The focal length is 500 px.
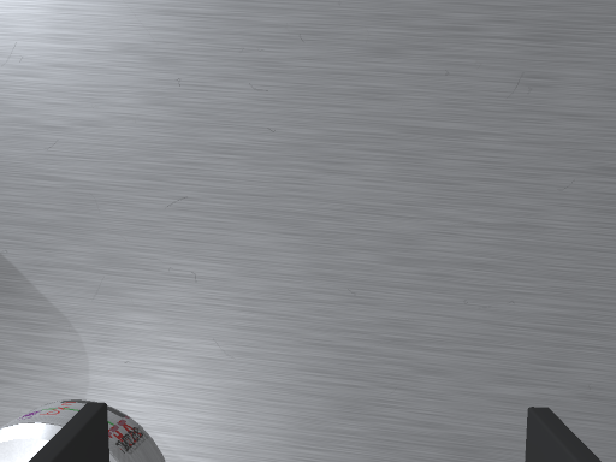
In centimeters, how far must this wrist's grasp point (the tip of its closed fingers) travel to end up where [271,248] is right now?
10.1

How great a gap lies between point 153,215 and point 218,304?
0.155 ft

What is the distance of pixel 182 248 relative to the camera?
0.215 m

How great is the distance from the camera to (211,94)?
214mm

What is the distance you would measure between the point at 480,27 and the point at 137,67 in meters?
0.144

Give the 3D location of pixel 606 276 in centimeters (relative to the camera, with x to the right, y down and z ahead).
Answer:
(11.8, 1.8, 19.9)

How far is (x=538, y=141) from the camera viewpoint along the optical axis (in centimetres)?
20.2

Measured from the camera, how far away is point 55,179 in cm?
22.1

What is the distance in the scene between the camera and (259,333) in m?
0.212

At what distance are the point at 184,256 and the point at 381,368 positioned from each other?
0.095m

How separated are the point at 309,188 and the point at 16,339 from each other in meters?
0.145

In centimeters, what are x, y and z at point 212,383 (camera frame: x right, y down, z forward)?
(-4.0, 6.4, 21.4)

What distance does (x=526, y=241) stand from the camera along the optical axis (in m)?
0.202

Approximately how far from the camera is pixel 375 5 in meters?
0.208

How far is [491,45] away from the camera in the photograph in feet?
0.669

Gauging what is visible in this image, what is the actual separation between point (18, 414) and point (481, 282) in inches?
8.14

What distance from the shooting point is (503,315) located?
203 millimetres

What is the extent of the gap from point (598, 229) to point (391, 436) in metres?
0.117

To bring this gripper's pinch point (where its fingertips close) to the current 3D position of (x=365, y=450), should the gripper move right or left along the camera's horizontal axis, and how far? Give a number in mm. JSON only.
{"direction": "right", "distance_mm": 22}

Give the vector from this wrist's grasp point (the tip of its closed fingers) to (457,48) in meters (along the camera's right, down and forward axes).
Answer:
(0.059, -0.124, 0.084)

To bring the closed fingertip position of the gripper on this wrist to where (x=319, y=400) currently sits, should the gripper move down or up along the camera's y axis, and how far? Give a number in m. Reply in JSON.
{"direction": "down", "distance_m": 0.020}

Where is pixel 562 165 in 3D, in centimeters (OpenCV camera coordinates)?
(10.1, -2.6, 20.1)
